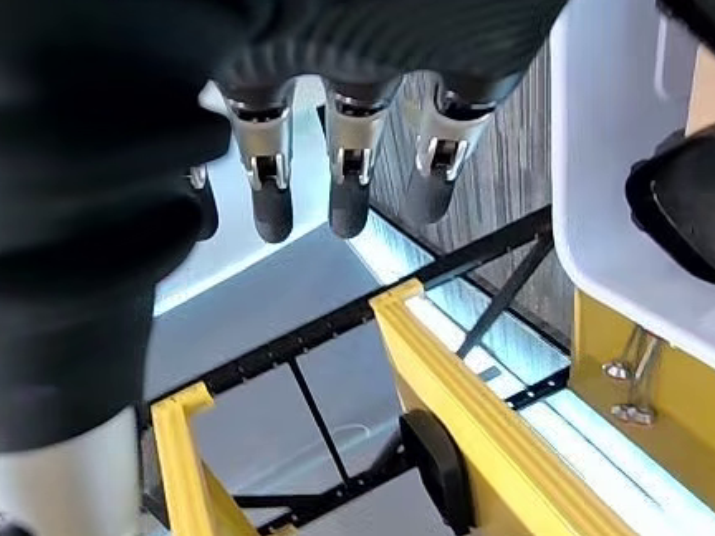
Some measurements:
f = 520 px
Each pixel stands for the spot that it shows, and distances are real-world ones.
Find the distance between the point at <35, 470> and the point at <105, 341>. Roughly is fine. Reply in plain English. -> Measured in 3D, the distance from the point at <35, 470> to the point at <105, 341> is 21 mm.
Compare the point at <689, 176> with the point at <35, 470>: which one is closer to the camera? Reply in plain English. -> For the point at <689, 176> versus the point at <35, 470>, closer to the camera is the point at <35, 470>.
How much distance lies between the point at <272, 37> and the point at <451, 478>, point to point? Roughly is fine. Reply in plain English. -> The distance of the point at <272, 37> from the point at <451, 478> is about 712 mm.
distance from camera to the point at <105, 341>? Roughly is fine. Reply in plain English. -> The z-distance from the camera to the point at <105, 341> is 59 mm.
